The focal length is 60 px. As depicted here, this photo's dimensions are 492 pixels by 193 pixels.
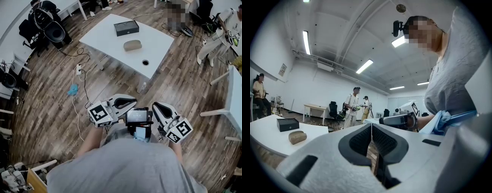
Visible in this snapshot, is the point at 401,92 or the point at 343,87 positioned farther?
the point at 401,92

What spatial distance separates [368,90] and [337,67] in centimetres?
277.6

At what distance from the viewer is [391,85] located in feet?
17.612

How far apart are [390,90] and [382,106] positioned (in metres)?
1.950

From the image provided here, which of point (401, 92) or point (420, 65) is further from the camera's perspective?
point (401, 92)

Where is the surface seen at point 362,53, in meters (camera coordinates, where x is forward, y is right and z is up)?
(2.473, -0.411, 2.134)

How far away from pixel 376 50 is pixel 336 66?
2333 mm

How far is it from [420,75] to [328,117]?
21.964 feet

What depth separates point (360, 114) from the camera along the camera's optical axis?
3938 mm

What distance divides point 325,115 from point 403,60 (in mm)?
5299

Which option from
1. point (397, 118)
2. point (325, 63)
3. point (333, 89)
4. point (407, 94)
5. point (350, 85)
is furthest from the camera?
point (407, 94)

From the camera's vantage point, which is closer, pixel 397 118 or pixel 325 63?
pixel 397 118

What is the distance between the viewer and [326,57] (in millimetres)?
2393

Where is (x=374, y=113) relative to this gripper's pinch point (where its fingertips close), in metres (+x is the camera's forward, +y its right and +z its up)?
(4.630, 0.260, -1.397)

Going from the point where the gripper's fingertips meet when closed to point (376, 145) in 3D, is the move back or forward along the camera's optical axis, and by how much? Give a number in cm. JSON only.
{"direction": "back", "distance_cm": 2.3}

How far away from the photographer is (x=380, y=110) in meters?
5.204

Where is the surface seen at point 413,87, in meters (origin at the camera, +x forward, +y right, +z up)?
(4.359, 3.759, 0.706)

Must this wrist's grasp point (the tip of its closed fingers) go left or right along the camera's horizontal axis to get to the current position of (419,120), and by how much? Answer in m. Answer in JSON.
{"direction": "right", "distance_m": 0.196}

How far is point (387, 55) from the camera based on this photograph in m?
2.424

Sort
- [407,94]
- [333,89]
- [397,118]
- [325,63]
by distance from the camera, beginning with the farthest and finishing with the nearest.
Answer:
1. [407,94]
2. [333,89]
3. [325,63]
4. [397,118]

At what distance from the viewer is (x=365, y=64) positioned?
7.140 feet

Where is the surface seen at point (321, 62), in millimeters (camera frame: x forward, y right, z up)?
(2146, -2550, 1724)

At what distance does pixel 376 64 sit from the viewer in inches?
123.48

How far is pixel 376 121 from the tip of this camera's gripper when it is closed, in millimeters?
1527

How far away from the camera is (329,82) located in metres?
2.973

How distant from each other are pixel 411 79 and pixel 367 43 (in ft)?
13.573

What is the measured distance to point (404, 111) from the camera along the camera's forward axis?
0.208 metres
